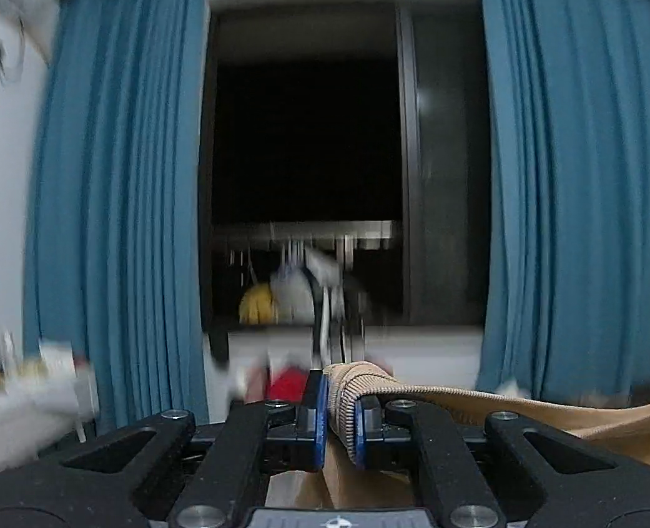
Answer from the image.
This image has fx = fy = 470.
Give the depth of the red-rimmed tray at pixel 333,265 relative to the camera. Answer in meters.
Not visible
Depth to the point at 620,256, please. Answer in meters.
1.52 m
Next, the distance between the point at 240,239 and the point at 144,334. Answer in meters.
0.60 m
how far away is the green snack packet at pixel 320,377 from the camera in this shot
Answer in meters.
Can't see any green snack packet
